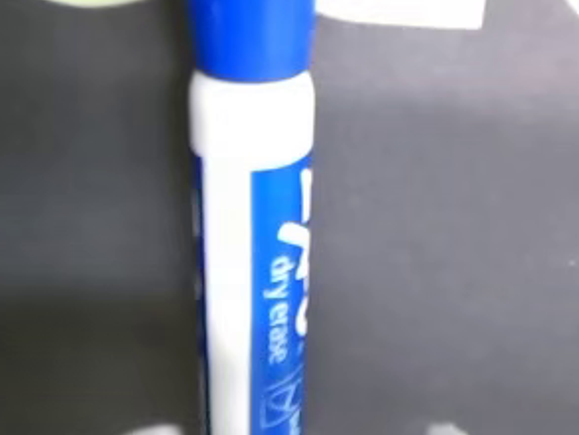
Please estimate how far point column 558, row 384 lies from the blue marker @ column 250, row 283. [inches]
3in
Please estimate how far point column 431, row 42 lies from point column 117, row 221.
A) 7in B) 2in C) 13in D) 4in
B) 2in
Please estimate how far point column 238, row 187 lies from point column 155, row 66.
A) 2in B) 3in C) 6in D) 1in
D) 1in
